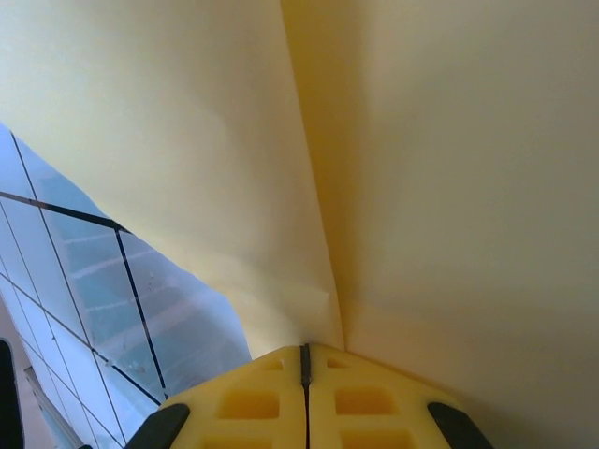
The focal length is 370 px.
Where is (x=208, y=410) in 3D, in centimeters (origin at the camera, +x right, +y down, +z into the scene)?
(-1.6, 3.2, 6.4)

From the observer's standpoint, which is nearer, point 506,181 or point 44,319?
point 506,181

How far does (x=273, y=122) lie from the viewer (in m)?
0.070

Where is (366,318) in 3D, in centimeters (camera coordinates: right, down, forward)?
(1.4, 1.9, 7.8)

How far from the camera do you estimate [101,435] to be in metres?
0.330

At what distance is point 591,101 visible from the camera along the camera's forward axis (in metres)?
0.044

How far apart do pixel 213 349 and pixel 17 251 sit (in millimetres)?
264

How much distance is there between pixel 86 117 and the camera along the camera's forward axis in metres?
0.109

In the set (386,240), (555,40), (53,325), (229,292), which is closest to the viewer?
(555,40)

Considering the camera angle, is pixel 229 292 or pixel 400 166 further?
pixel 229 292

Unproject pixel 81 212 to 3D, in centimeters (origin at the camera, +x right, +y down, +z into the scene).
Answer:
(-10.0, -0.7, 16.9)

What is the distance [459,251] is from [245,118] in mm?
46

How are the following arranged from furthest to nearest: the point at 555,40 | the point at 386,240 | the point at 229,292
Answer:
1. the point at 229,292
2. the point at 386,240
3. the point at 555,40

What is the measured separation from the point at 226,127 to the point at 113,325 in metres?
0.163

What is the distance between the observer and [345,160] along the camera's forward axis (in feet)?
0.224

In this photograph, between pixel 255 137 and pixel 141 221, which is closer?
pixel 255 137

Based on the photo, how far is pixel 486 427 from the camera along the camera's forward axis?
68 mm

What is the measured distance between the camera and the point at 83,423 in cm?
37.4

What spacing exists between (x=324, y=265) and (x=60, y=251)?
201 millimetres

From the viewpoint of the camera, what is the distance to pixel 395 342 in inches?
2.97

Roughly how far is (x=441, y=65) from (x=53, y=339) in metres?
0.381

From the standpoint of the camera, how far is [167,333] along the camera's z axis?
5.96 inches
